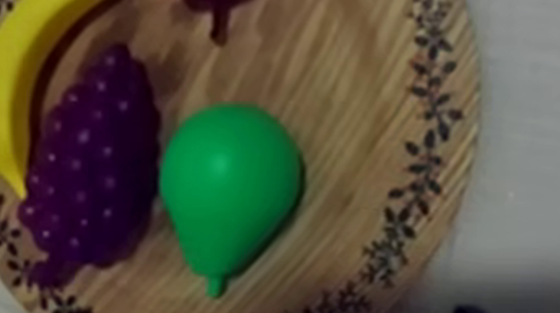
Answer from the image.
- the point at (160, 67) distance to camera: 358 millimetres
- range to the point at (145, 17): 362 millimetres
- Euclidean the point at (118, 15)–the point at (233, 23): 75 millimetres
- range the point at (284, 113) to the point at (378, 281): 102 millimetres
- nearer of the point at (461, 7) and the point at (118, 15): the point at (461, 7)
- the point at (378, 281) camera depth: 311 millimetres
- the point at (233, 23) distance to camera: 348 millimetres
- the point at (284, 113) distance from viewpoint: 339 millimetres
